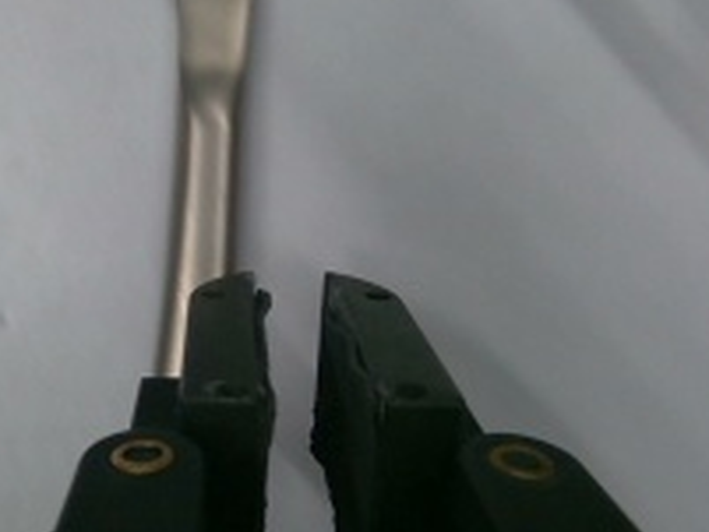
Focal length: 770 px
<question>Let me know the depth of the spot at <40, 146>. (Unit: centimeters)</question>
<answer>12.0 centimeters</answer>
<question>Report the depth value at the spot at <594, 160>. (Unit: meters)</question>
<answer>0.136 meters</answer>
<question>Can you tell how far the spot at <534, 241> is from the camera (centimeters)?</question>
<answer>13.2 centimeters</answer>
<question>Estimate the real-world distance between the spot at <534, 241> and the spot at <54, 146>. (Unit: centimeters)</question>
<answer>8.0 centimeters</answer>
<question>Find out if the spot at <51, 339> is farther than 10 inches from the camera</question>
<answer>no</answer>
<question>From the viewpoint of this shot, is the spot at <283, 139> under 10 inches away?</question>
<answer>yes</answer>
